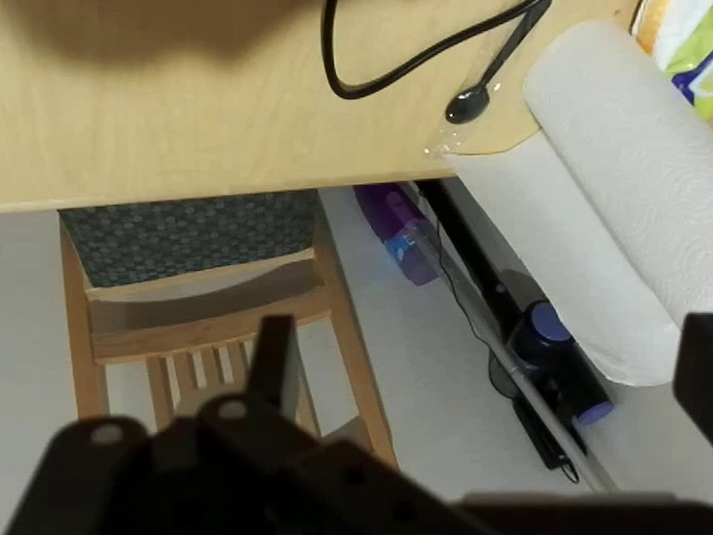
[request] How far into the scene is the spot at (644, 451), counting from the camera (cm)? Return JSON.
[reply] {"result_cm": 114}
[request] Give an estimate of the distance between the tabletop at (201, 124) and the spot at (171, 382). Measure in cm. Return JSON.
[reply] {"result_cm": 74}
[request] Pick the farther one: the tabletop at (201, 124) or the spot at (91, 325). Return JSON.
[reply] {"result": "spot at (91, 325)"}
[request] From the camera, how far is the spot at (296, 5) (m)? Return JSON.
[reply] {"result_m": 0.52}
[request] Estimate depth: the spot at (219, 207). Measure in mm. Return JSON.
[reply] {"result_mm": 1094}
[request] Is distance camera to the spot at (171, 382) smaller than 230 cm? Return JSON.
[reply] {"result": true}
